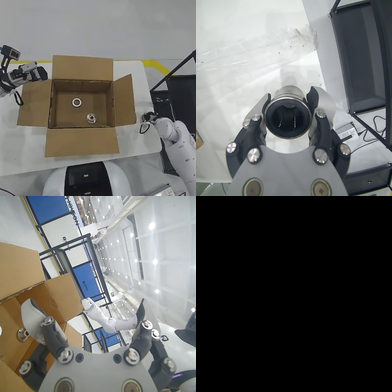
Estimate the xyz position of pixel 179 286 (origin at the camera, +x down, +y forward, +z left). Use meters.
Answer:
(-0.349, 3.969, -3.846)

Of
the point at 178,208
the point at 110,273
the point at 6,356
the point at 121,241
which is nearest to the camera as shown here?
the point at 6,356

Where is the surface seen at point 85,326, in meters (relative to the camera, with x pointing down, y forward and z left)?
(1.158, 3.152, 0.448)

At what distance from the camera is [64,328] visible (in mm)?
402

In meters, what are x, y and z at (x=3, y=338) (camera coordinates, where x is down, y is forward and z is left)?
(0.148, 0.265, 0.312)

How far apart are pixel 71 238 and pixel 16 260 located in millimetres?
2875

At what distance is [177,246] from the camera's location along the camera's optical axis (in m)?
3.421

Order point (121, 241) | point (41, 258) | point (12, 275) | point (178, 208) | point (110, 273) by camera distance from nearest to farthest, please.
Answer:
point (12, 275) → point (41, 258) → point (178, 208) → point (121, 241) → point (110, 273)

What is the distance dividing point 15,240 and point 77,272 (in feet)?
5.427

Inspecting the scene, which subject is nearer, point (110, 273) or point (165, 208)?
point (165, 208)

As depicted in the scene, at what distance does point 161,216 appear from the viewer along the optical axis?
11.348 feet

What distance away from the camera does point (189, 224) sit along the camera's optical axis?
2.751m

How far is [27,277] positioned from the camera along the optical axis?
0.253m

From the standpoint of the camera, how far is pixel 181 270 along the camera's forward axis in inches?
143.75

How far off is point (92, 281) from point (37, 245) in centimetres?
173.2

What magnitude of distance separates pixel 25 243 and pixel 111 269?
724.0 cm

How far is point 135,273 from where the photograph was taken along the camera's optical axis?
20.333 feet

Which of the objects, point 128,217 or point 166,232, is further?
point 128,217

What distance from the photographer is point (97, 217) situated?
621.3 cm

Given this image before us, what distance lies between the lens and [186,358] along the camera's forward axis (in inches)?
12.49

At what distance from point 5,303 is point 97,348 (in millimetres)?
3621

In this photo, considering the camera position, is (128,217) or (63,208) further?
(128,217)

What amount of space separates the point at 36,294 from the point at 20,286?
19.5 centimetres
